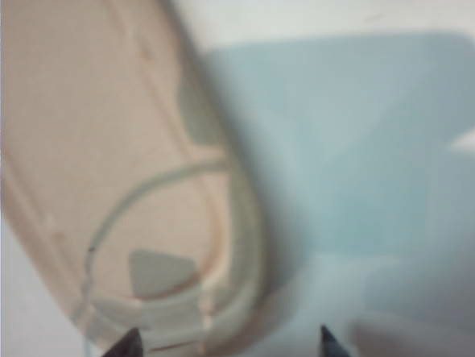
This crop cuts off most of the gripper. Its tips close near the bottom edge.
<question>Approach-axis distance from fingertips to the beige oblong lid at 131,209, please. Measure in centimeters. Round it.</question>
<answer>~6 cm</answer>
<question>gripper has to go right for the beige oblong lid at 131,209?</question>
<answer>no</answer>
